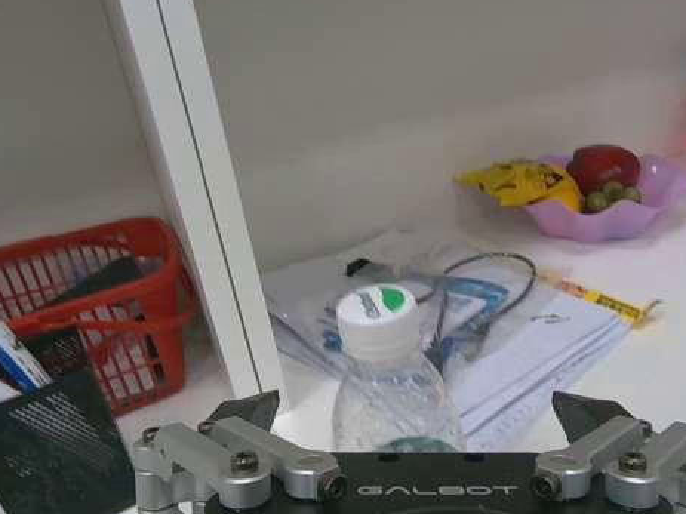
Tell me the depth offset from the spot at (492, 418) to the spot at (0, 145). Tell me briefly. 0.135 metres farther.
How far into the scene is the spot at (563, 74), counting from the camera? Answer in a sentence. It's roughly 0.740 metres from the lens.
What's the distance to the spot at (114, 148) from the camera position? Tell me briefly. Approximately 0.573 metres.
